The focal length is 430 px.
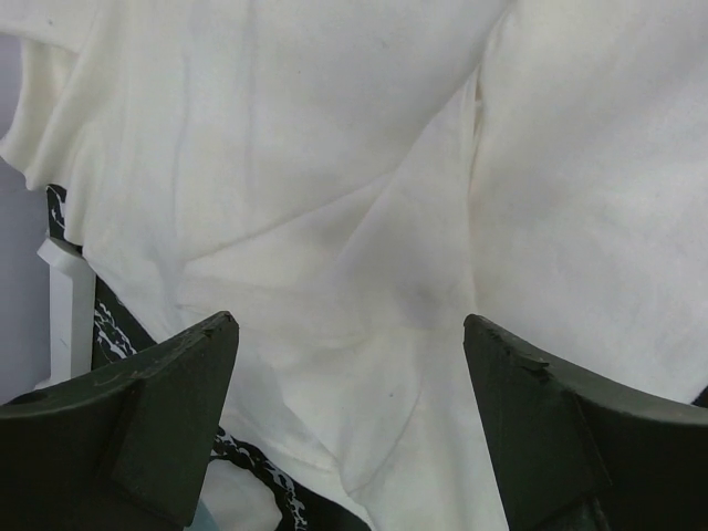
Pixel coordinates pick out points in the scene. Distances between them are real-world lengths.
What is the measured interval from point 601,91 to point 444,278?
92 millimetres

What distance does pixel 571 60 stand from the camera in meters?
0.14

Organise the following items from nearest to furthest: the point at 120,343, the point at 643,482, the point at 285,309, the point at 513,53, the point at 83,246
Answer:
the point at 643,482 → the point at 513,53 → the point at 285,309 → the point at 83,246 → the point at 120,343

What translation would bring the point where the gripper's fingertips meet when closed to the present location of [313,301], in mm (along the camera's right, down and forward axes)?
(-21, -2, 84)

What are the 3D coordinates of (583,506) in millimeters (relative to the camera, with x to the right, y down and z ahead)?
(40, 42, 75)

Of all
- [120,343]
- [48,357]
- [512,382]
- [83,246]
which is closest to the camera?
[512,382]

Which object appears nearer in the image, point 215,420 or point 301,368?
point 215,420

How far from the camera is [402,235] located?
0.20m

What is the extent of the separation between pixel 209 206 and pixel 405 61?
0.451ft

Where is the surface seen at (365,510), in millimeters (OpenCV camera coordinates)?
(6, 146, 259)

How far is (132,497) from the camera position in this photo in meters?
0.08

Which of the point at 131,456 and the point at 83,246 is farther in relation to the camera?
the point at 83,246

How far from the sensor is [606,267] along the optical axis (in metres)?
0.16

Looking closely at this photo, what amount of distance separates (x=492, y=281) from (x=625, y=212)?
5.5 centimetres

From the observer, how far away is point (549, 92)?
15.0 cm

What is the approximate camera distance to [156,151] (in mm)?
254

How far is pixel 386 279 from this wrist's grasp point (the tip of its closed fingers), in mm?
62

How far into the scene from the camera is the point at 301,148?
0.687 ft

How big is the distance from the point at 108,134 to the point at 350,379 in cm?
21.3

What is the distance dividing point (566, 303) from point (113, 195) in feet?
0.91

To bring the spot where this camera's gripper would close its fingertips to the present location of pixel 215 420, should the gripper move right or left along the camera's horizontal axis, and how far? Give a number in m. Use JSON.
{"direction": "left", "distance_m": 0.039}

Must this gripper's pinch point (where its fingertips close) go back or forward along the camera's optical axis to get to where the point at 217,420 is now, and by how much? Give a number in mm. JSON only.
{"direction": "back", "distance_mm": 20}

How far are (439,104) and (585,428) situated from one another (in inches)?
5.27

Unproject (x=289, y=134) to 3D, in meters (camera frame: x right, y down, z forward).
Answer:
(-0.032, -0.066, 0.210)

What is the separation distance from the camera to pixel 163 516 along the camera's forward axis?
0.301 ft

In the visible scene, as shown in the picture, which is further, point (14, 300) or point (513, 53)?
point (14, 300)

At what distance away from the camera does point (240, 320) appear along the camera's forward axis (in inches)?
10.35
